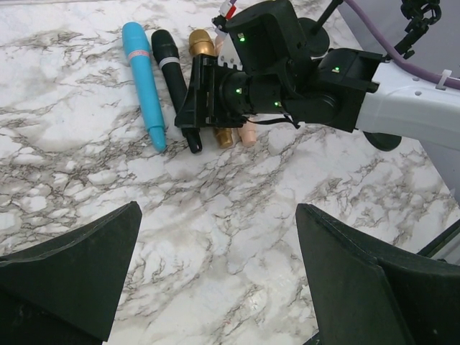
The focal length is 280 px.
[INFO] axial distance tip to the black microphone at (163,46): 16.2 in.
[INFO] the blue microphone at (136,47) from gripper fingertips: 17.1 in.
[INFO] side shift to align with the black microphone at (163,46): 4.5 in left.
